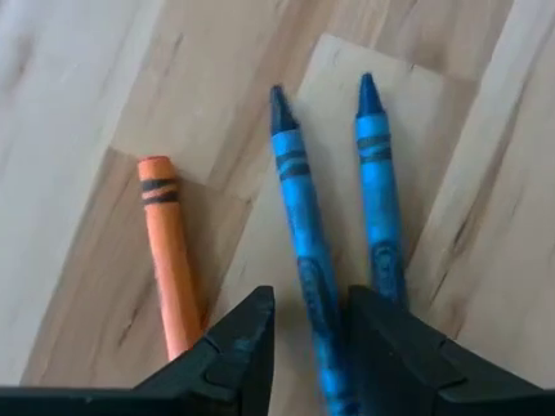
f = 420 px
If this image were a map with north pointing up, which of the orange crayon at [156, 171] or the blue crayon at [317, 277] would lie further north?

The orange crayon

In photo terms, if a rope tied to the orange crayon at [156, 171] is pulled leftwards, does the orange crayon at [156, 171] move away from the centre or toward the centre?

Away from the centre

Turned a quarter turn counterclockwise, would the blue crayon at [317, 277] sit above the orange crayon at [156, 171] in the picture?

Yes

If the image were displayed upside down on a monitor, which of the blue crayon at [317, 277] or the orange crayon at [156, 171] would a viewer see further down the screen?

The orange crayon

